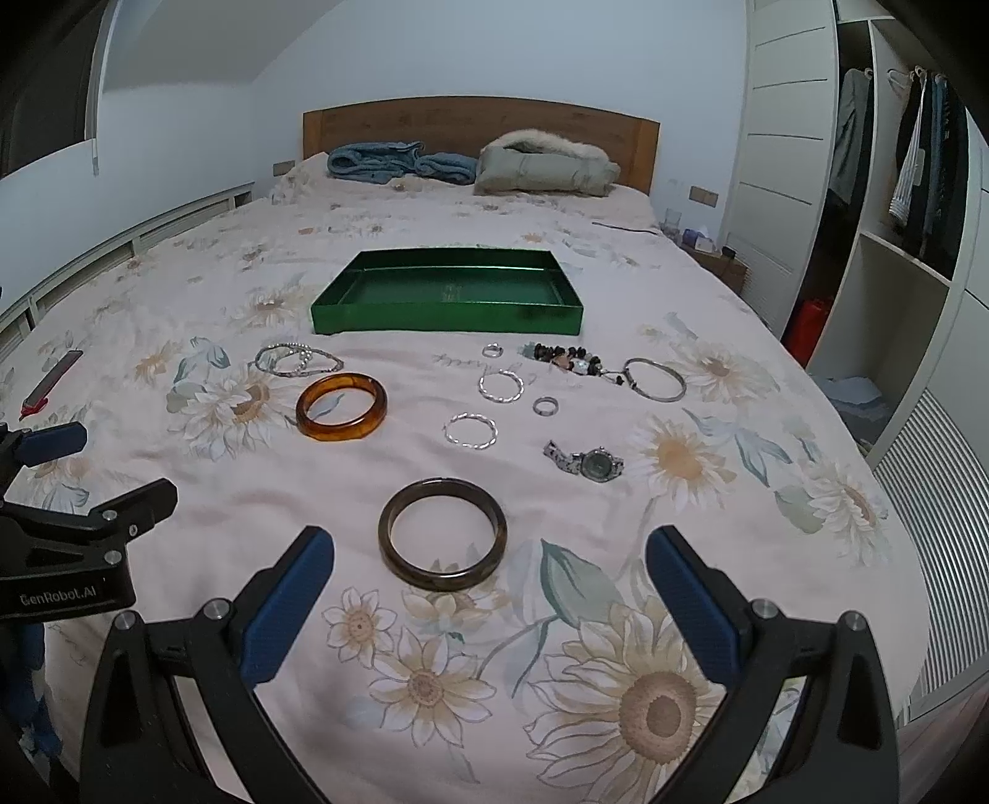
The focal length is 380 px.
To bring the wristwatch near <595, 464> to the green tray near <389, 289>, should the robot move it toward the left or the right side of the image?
left
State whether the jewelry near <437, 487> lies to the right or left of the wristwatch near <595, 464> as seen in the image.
left
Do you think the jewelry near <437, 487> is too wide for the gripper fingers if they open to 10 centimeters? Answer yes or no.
No
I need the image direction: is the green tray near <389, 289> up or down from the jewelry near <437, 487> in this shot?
up
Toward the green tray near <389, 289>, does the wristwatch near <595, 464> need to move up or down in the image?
up
